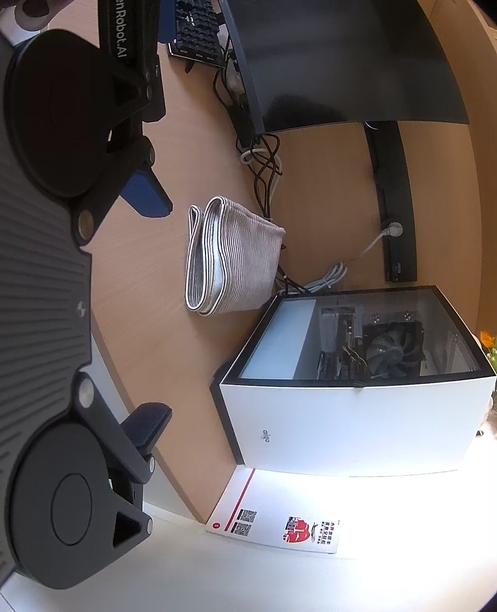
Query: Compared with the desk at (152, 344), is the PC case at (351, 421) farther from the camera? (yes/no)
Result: yes
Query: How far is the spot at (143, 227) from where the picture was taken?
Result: 30.8 centimetres, roughly.
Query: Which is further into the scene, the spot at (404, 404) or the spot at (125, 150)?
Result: The spot at (404, 404) is further.
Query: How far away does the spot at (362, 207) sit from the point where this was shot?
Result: Somewhere near 61.3 centimetres.
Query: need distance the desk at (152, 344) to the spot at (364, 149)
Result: That's roughly 60.5 centimetres.
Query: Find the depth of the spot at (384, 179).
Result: It's 54.7 centimetres away.
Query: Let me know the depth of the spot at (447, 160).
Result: Estimated at 48.0 centimetres.
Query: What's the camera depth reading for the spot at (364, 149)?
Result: Roughly 55.0 centimetres.
